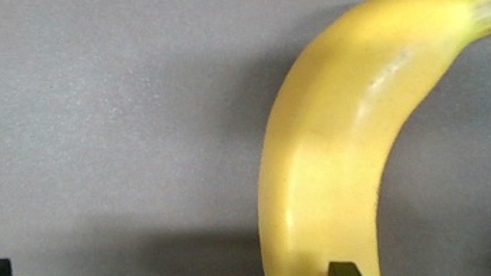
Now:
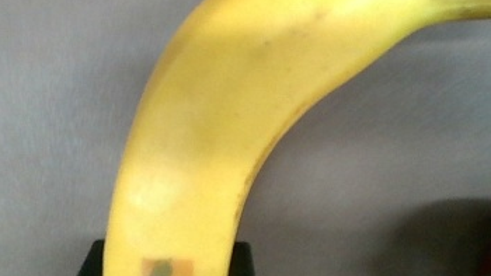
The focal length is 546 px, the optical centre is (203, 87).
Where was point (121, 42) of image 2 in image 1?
[252, 45]
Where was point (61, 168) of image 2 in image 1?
[194, 164]
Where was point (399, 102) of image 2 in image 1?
out of view
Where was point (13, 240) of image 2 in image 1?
[148, 230]
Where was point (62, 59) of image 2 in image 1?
[196, 61]
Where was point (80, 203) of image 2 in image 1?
[212, 197]
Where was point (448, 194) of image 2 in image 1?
out of view
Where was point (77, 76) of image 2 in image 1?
[210, 77]
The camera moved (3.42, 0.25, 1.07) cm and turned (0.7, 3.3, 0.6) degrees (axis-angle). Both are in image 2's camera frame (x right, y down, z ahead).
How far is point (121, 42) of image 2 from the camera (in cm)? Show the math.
In image 1: (252, 45)
Lens distortion: small
Without the rotation = (252, 45) rotated by (-0.7, -3.3, -0.6) degrees = (220, 51)
Disparity in x = 220 - 121 = 99 px
Pixels from centre = 220 - 203 = 17 px
Depth = (focal length * move right - pixels from centre * move ahead) / disparity = (546 * 3.42 - 17 * 1.07) / 99 = (1867.32 - 18.19) / 99 = 1849.13 / 99 = 18.7 cm
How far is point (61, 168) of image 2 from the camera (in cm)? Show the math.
In image 1: (194, 164)
Lens distortion: small
Without the rotation = (194, 164) rotated by (-0.7, -3.3, -0.6) degrees = (163, 171)
Disparity in x = 163 - 61 = 102 px
Pixels from centre = 163 - 203 = -40 px
Depth = (focal length * move right - pixels from centre * move ahead) / disparity = (546 * 3.42 - (-40) * 1.07) / 102 = (1867.32 - (-42.8)) / 102 = 1910.12 / 102 = 18.7 cm
